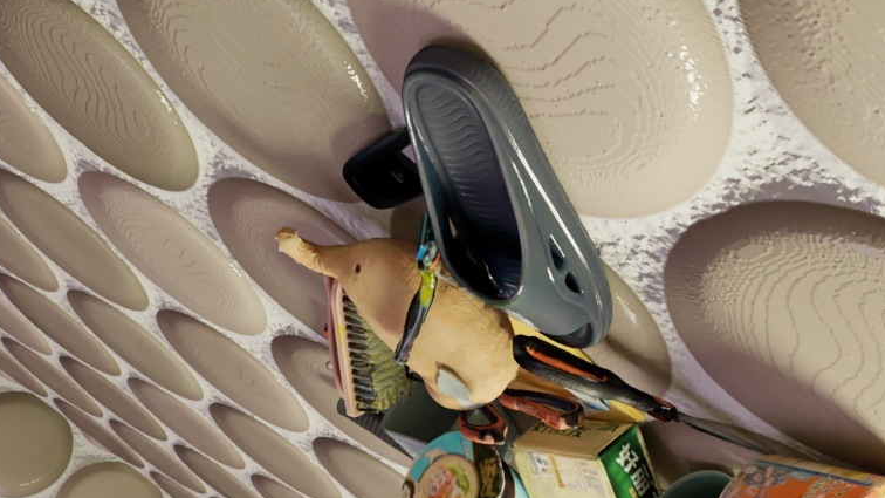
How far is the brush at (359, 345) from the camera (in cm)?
100.2
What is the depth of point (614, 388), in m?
0.845
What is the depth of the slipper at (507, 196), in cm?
74.6
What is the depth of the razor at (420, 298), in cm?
80.9
